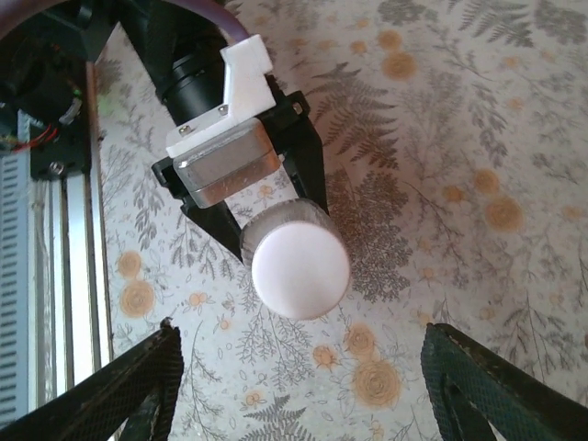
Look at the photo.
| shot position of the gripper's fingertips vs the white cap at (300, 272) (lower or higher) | lower |
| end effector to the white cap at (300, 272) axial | 4.5cm |
